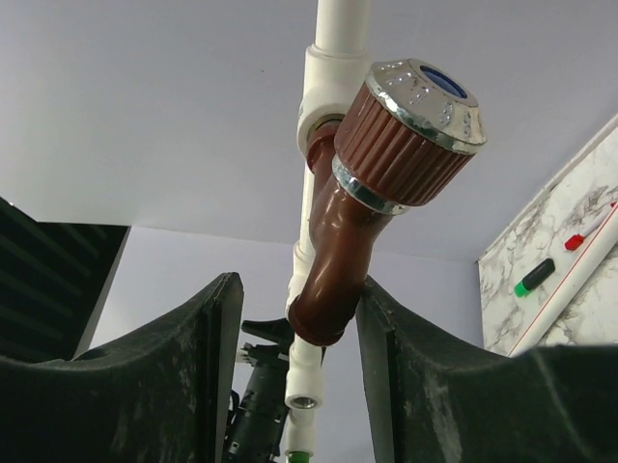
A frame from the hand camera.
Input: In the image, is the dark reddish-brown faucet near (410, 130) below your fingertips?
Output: No.
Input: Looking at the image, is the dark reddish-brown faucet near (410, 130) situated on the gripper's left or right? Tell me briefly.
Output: Right.
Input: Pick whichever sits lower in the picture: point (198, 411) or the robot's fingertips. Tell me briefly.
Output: In the picture, point (198, 411) appears lower than the robot's fingertips.
